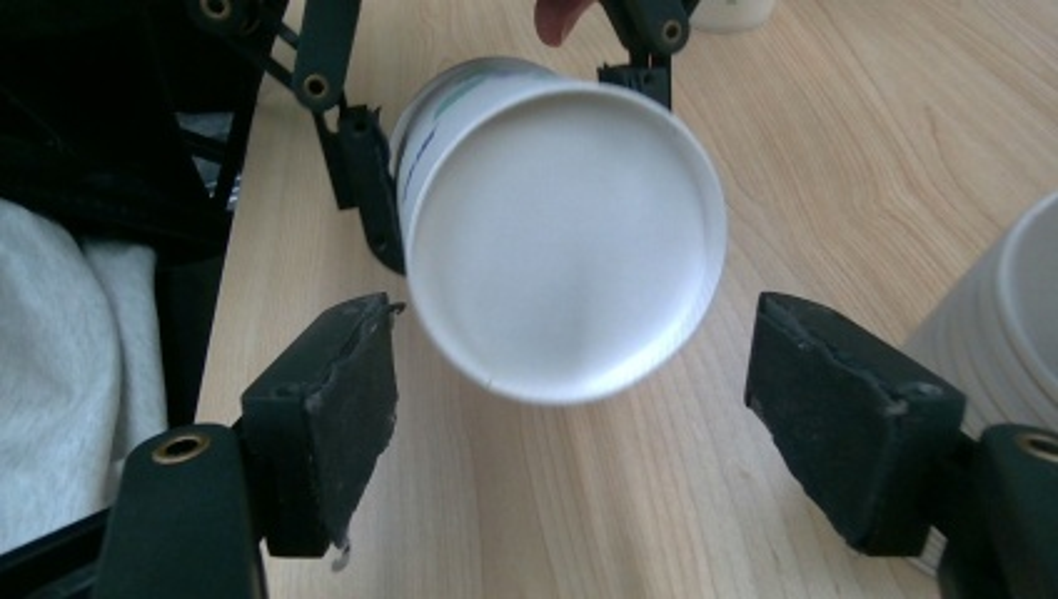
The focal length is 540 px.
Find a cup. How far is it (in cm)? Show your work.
Location: (562, 220)
Edge pixels: (558, 76), (558, 403)
Size in pixels = 403 - 76 = 327 px
True size ~ 5.7 cm
Distance = focal length * true size / size in pixels = 540 * 5.7 / 327 = 9.4 cm
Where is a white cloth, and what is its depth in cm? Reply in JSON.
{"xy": [83, 388], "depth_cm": 23.7}
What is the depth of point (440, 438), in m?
0.205
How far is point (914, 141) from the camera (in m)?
0.245
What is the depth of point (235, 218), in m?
0.291
